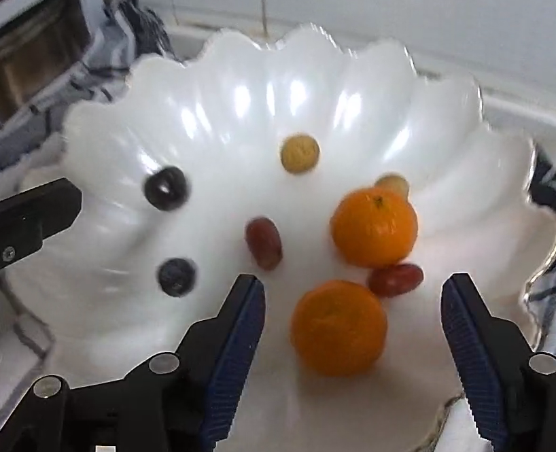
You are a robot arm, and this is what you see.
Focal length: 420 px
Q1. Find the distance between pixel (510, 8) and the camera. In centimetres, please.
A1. 21.7 cm

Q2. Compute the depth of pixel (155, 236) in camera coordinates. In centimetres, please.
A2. 25.7 cm

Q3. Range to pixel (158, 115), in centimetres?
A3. 27.8 cm

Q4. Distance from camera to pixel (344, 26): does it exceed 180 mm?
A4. Yes

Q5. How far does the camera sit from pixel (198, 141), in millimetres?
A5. 289 mm

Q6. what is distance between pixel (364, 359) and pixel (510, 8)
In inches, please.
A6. 9.3 in

